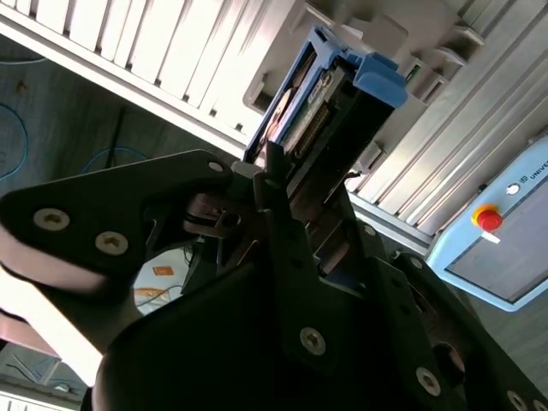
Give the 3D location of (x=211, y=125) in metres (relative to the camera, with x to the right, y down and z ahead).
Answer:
(-0.084, -0.108, 0.467)

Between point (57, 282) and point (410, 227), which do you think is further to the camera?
point (410, 227)

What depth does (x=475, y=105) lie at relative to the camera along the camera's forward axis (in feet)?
1.437

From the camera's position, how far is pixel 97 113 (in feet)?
4.261

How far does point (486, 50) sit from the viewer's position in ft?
1.325

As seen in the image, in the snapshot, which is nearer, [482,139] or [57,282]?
[57,282]

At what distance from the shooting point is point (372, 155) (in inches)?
17.74

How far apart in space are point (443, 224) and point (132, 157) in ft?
4.010

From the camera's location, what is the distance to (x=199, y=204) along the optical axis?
105 mm

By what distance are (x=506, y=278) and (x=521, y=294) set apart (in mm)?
54

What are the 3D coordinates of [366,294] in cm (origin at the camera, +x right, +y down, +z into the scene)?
(2.6, 2.6, 9.5)

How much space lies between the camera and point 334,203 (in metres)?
0.140

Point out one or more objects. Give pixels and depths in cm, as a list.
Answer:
- control pendant (514, 248): 51.8 cm
- red stop button (488, 219): 46.1 cm
- disk (325, 112): 13.6 cm

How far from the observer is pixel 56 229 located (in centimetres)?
6.7

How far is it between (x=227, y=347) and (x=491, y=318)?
2.250 meters

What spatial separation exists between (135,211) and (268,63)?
380mm

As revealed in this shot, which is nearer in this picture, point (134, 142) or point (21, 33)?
point (21, 33)

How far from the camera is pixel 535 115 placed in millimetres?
442
